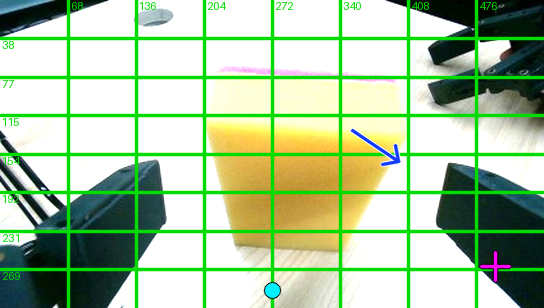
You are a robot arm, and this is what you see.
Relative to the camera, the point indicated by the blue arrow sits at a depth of 221 mm.
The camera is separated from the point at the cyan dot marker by 160 mm.
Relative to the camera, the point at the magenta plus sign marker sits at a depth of 68 mm.
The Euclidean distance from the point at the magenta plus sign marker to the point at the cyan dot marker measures 119 mm.
